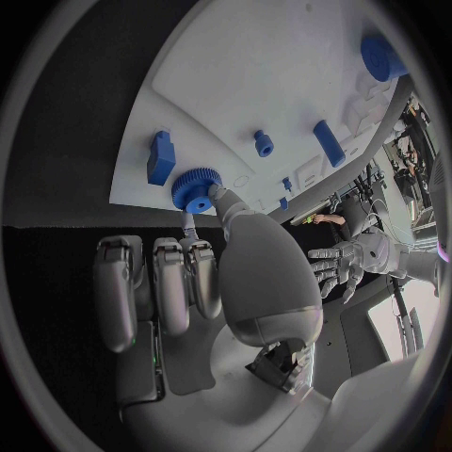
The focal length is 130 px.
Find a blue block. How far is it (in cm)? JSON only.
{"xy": [160, 156], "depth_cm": 6.3}
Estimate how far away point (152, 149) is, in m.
0.072
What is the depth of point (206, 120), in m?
0.064
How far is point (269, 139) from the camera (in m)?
0.081
